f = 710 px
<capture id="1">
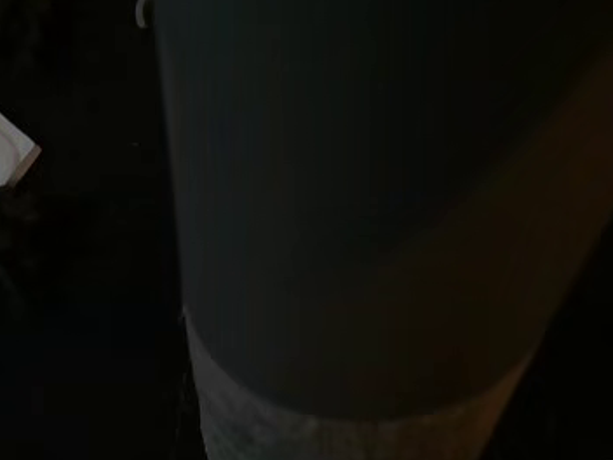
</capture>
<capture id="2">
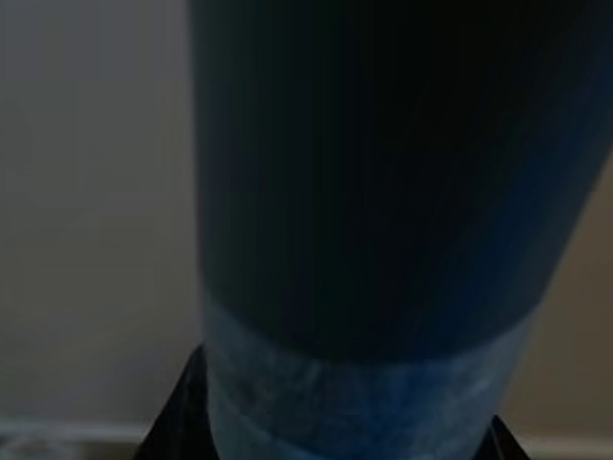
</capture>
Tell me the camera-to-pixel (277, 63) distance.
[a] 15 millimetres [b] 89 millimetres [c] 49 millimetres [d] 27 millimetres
c

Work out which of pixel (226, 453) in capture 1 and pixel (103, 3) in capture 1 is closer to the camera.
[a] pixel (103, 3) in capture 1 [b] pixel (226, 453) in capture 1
b

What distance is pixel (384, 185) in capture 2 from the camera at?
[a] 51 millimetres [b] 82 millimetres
a

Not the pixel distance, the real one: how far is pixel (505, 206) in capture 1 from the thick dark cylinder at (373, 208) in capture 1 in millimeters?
9 millimetres.

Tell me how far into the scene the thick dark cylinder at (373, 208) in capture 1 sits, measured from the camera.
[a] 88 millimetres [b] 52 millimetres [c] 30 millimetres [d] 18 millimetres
b

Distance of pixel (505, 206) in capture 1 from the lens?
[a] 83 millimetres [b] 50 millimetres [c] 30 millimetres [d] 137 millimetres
b

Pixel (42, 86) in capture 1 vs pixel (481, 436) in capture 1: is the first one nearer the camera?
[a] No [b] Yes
a

